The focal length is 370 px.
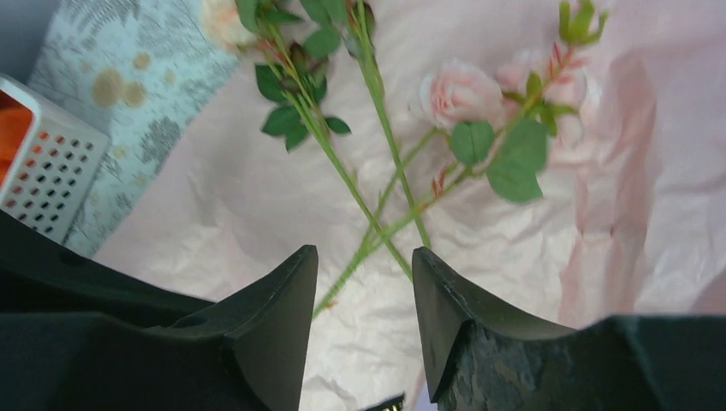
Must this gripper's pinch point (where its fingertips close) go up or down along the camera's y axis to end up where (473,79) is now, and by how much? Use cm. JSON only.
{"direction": "up", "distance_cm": 11.5}

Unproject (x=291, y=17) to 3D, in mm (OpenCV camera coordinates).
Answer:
(-70, -179, 342)

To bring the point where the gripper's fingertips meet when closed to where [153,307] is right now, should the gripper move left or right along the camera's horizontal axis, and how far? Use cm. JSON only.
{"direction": "left", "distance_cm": 9.4}

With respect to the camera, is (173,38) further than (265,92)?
Yes

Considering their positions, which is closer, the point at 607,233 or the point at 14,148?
the point at 607,233

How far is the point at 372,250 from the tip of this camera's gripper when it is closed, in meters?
0.18

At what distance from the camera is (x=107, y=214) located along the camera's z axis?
1.360 ft

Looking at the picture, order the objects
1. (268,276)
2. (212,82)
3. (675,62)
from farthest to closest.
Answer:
(212,82), (675,62), (268,276)

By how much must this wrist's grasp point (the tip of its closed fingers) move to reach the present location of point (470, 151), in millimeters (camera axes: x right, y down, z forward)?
(75, -59, 114)

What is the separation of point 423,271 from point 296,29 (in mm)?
314

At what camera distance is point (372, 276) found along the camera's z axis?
333mm

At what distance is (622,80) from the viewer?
0.904 feet

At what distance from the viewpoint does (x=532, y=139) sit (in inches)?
9.18

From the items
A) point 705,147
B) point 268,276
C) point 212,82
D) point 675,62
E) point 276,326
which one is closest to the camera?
point 276,326

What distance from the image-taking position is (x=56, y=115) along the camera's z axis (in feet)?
1.17

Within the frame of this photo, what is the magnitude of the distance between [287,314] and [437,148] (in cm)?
25.5

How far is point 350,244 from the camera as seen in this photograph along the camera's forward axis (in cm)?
33.9

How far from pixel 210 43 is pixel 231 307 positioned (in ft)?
1.27

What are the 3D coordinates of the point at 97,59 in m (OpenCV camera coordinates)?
(-0.314, -0.175, 0.426)

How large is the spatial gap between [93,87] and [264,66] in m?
0.23

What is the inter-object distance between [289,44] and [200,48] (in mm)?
114

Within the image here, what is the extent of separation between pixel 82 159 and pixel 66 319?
18.14 inches

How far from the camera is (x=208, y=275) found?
1.166ft

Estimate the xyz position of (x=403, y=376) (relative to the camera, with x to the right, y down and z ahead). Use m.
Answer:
(0.033, 0.147, 0.326)

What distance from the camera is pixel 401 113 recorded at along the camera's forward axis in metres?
0.33

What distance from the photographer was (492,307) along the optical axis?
8.5cm

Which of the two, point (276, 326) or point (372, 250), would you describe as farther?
point (372, 250)
